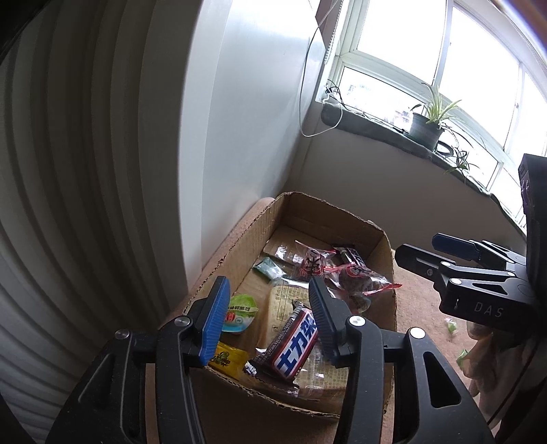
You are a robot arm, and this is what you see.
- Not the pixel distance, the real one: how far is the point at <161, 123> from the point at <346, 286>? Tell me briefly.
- ~225 millimetres
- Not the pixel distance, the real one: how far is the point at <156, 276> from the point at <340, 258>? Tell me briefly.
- ~247 millimetres
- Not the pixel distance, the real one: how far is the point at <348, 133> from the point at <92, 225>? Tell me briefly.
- ~743 millimetres
